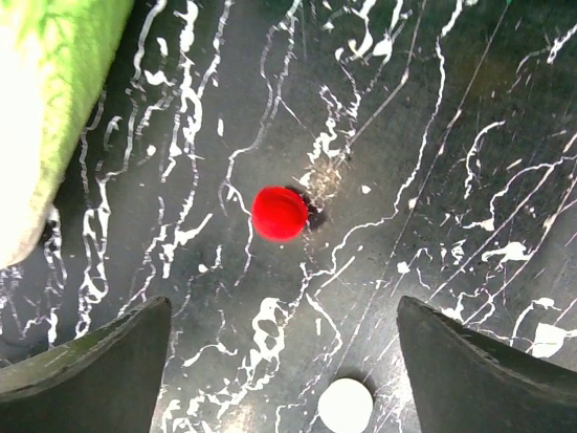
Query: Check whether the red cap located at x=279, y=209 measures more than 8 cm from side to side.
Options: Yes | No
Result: No
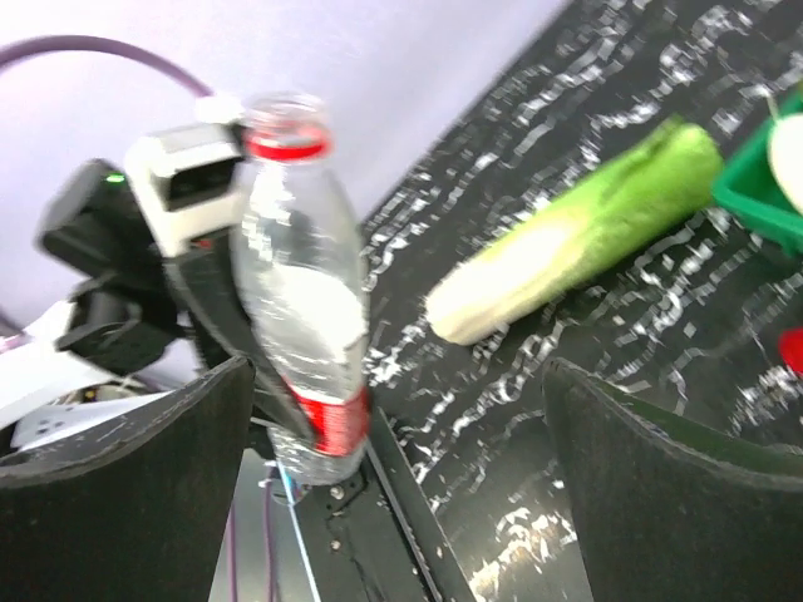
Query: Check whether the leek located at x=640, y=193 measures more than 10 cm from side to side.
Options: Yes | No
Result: No
